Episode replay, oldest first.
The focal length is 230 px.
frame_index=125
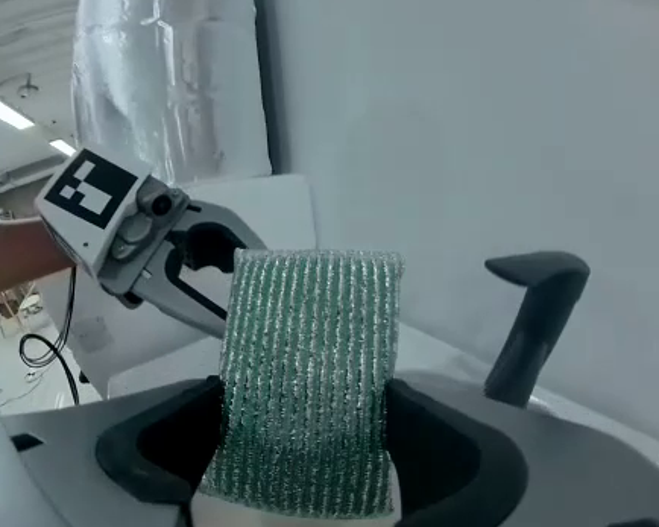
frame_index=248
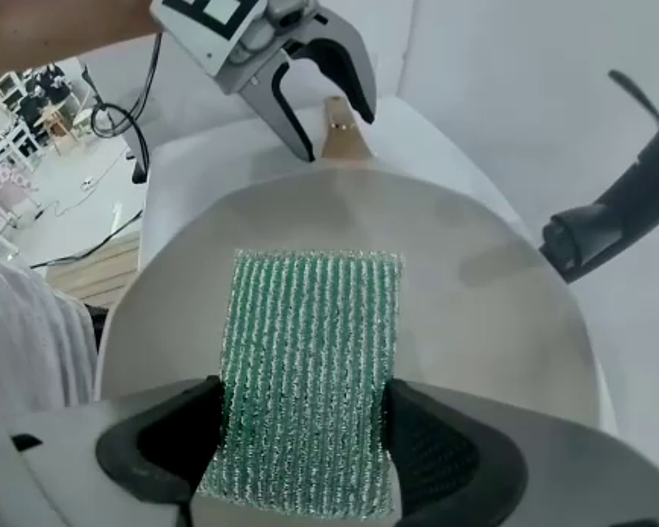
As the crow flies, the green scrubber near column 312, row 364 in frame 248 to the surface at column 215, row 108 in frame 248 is 39.0 cm.
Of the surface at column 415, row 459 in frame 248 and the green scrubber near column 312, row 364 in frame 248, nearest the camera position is the surface at column 415, row 459 in frame 248.
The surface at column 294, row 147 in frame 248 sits 20.1 cm from the camera.
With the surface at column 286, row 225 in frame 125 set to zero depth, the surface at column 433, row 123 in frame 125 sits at -18.7 cm.
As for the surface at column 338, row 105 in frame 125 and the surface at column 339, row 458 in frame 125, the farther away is the surface at column 338, row 105 in frame 125.
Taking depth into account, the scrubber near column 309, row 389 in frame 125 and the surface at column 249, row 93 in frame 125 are 52.6 cm apart.
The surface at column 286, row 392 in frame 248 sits 8.2 cm from the camera.
